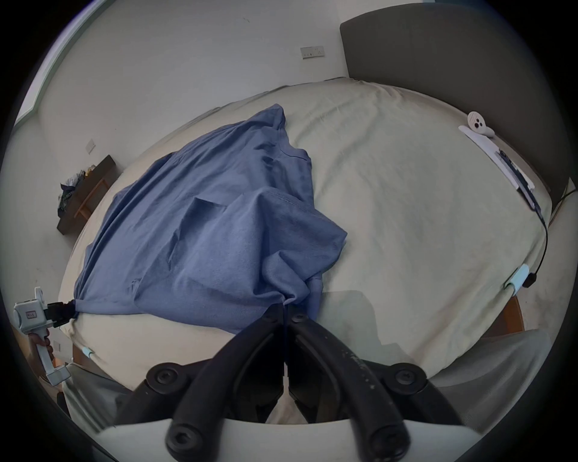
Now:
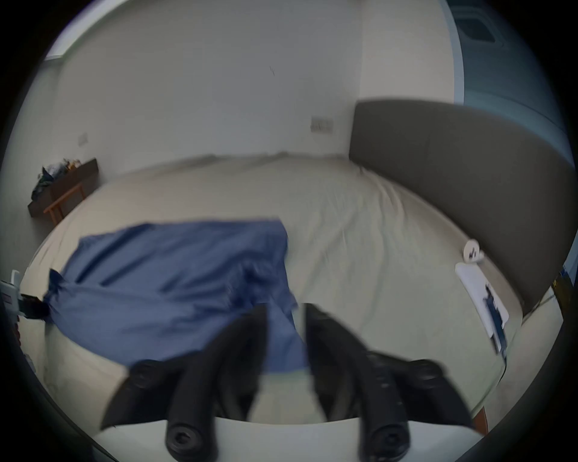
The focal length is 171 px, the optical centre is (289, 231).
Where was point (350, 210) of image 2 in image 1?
[346, 99]
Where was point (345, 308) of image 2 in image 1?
[339, 137]
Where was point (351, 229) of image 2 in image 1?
[346, 106]
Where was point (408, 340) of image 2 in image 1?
[412, 154]
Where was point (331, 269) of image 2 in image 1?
[326, 123]
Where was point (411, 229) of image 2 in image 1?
[409, 105]
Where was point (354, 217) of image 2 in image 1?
[349, 101]
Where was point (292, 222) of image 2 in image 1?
[291, 112]
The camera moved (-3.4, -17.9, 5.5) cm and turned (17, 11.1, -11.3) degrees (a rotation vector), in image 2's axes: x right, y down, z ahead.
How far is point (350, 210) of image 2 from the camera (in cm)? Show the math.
Same point in image 1: (346, 99)
Lens distortion: too large to triangulate
Depth ≈ 50.1 cm
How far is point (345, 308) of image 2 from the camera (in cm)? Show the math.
Same point in image 1: (339, 137)
Lens distortion: too large to triangulate
Depth ≈ 23.7 cm
